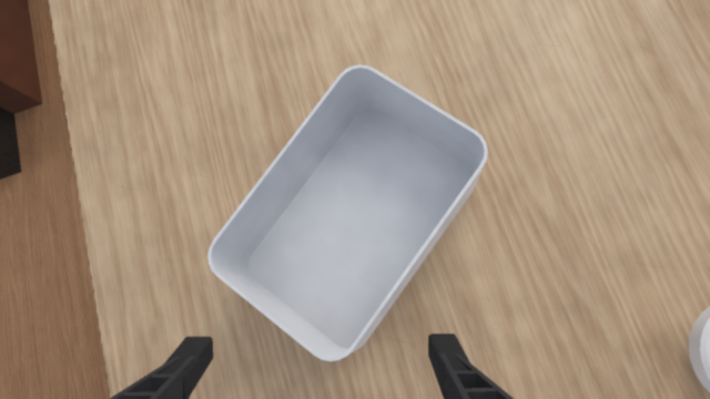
How far from the camera would you say the bin located at column 348, row 212 is?
A. 0.218 m
B. 0.456 m
=> B
How far from the camera would you say the point at column 311, row 392 is?
A. 0.220 m
B. 0.428 m
=> B
How far from the camera would you say the point at column 455, row 69 is?
A. 0.971 m
B. 0.115 m
C. 0.234 m
D. 0.477 m
=> D
How far from the camera would you say the point at column 326, row 123 is?
A. 0.238 m
B. 0.426 m
=> B
How far from the camera would you say the point at column 446, row 140 is?
A. 0.424 m
B. 0.711 m
=> A
